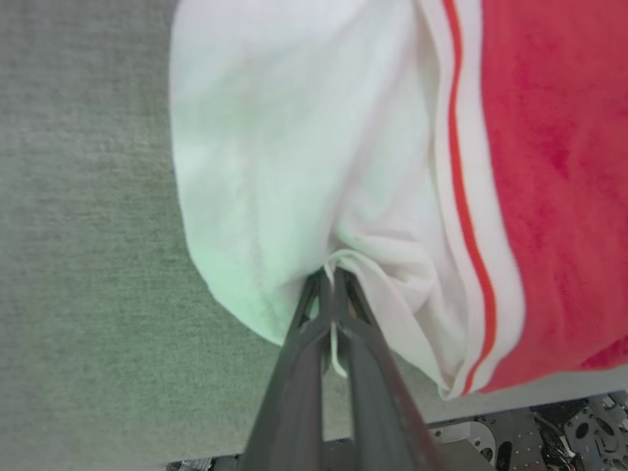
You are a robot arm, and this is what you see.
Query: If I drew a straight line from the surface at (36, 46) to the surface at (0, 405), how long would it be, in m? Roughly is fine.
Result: 0.11 m
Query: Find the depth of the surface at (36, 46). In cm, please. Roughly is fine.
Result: 7 cm
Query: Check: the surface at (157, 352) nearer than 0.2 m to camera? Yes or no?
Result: yes
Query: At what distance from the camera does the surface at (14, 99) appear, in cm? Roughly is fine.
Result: 8 cm
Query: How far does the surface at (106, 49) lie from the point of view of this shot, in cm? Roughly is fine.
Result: 8 cm
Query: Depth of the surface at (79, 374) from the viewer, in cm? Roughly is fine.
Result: 11 cm
